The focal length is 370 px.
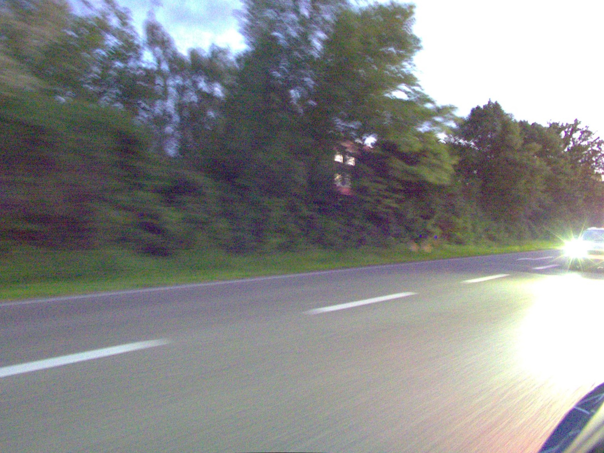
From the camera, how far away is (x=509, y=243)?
108 feet

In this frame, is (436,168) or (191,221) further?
(436,168)

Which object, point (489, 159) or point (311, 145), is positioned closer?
point (311, 145)

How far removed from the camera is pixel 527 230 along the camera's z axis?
38644mm

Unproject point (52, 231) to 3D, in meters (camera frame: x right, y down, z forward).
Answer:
(-7.17, 0.14, 10.41)

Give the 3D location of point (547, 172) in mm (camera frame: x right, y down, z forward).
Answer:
(23551, -4995, 37269)

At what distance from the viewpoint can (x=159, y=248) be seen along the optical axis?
1257 centimetres

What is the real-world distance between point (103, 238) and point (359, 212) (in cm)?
1420

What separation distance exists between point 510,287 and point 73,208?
1217 centimetres

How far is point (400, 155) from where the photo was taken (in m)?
23.9

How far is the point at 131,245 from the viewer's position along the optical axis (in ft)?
38.3

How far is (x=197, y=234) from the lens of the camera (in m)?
13.5

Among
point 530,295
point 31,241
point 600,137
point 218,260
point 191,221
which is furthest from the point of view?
point 600,137

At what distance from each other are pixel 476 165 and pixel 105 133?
3372 centimetres

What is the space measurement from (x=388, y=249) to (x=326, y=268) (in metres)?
7.37

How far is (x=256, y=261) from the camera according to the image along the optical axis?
13.5 meters

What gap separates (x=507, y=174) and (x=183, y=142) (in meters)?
28.5

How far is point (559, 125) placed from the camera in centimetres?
5293

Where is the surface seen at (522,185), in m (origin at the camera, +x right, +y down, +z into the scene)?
(19.72, -3.59, 34.61)

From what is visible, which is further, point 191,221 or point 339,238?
point 339,238

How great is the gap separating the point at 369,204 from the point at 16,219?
16.0m

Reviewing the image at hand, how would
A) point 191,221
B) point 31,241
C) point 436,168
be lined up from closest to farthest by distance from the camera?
point 31,241 → point 191,221 → point 436,168

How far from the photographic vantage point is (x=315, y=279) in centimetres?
1015
